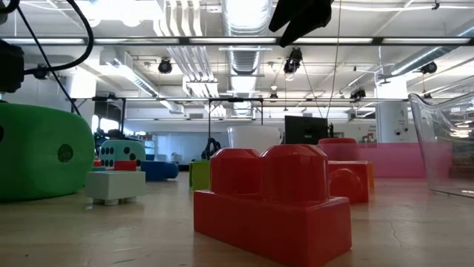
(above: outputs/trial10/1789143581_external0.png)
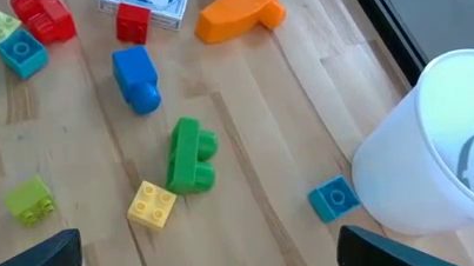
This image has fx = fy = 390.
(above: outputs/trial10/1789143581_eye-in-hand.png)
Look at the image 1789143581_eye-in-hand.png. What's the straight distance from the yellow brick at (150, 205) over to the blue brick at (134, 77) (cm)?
12.1

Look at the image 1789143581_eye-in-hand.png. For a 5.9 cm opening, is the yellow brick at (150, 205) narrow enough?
yes

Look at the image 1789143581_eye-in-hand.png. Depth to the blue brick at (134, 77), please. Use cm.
35.3

